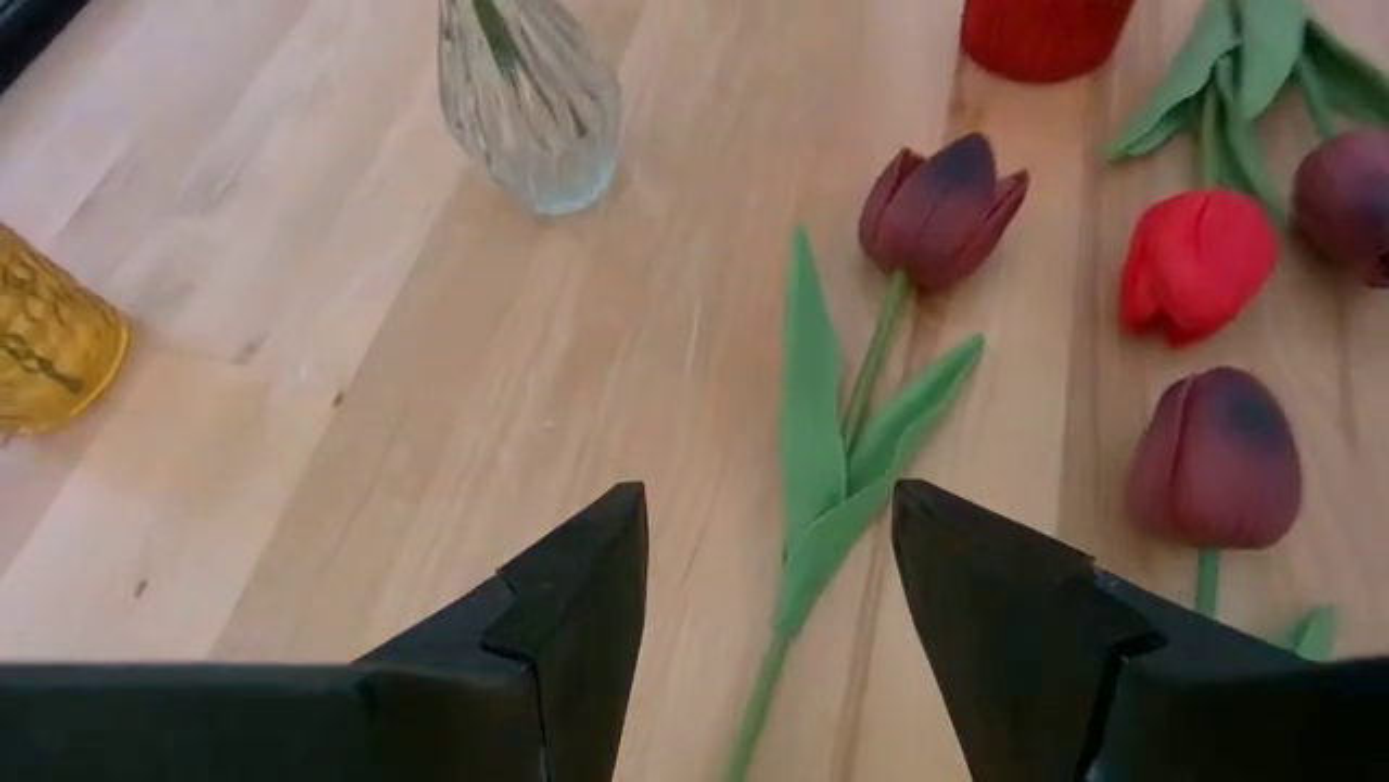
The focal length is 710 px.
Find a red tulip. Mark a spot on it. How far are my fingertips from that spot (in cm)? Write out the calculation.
Where the fingertips would meet: at (765, 521), depth ≈ 11.0 cm
Red tulip: at (1203, 250), depth ≈ 19.2 cm
Forward = object depth − fingertip depth = 19.2 − 11.0 = 8.2 cm
Right of the fingertips ≈ 12.9 cm
Down from the fingertips ≈ -6.0 cm
Straight-line distance = √(forward² + right² + down²) = √(8.2² + 12.9² + (-6.0)²) = 16.4 cm
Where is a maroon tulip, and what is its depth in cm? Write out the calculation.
Pixel: (943, 205)
Edges: (887, 273), (989, 146)
Size in the image = √((989 − 887)² + (273 − 146)²) = 163 px
Physical size ≈ 4.8 cm
Distance from the camera = focal length × physical size ÷ size in the image = 710 × 4.8 ÷ 163 = 20.9 cm
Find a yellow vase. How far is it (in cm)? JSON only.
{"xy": [66, 333], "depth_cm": 25.6}
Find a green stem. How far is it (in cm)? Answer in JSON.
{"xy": [773, 661], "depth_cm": 18.9}
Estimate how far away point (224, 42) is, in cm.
36.3
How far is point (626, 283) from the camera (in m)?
0.254
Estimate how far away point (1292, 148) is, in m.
0.241
